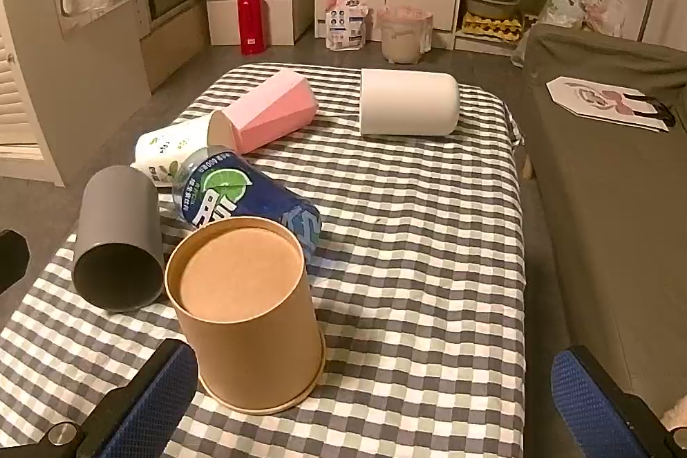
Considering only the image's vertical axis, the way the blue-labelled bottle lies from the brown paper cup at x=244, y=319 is up.
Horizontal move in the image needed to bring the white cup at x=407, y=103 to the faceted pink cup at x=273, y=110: left.
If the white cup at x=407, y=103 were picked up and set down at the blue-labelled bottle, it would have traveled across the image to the left.
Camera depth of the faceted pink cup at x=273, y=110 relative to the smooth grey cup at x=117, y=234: farther.
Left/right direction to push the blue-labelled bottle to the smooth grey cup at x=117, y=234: left.
